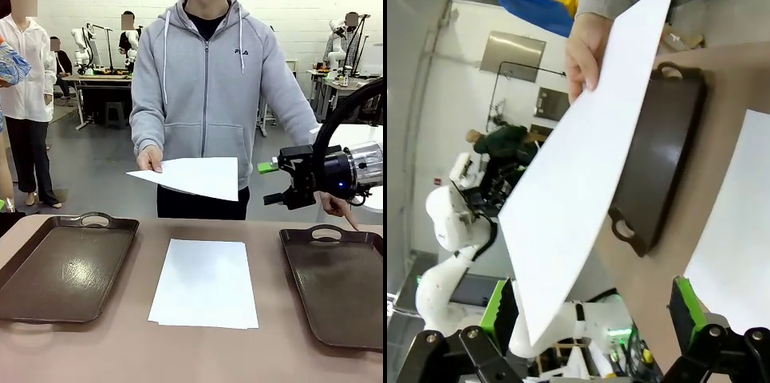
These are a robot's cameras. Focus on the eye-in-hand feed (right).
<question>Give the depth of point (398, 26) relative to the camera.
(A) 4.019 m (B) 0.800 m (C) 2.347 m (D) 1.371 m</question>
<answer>C</answer>
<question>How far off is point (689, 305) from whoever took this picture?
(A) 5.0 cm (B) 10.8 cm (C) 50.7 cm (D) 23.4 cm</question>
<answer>B</answer>
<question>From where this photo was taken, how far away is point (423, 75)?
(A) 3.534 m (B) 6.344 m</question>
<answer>A</answer>
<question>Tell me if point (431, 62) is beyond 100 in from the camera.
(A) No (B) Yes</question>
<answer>B</answer>
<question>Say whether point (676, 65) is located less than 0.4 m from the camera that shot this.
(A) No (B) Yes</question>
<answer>A</answer>
